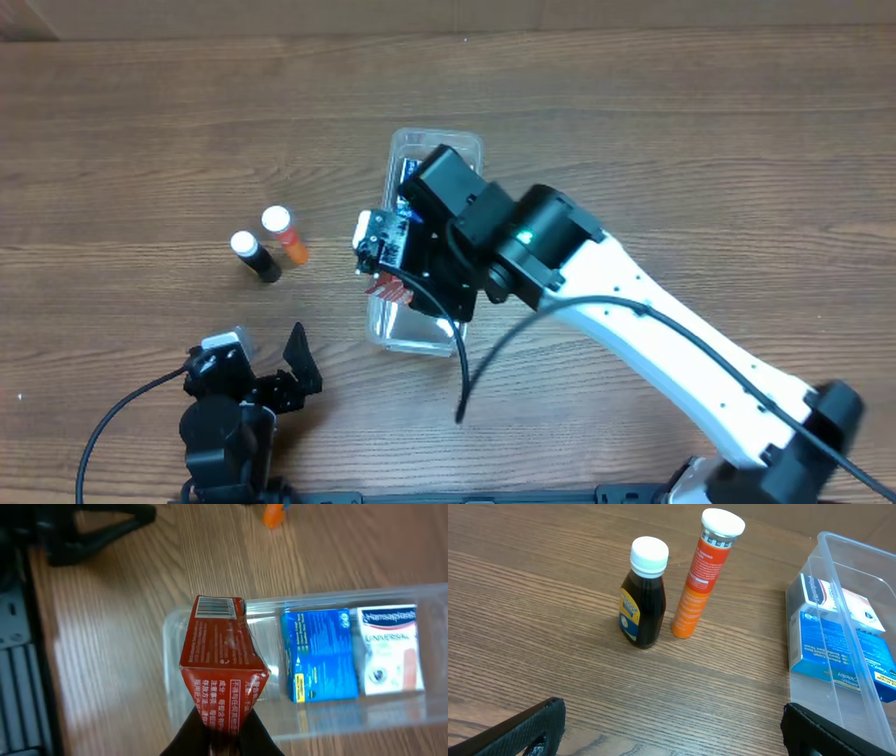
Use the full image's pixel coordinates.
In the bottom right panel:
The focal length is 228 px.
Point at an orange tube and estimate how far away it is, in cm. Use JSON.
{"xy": [703, 574], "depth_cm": 19.9}
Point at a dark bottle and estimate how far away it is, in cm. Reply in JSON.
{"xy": [643, 595], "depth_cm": 19.7}
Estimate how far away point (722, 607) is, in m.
0.321
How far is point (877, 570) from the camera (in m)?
0.320
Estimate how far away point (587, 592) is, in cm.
28.7
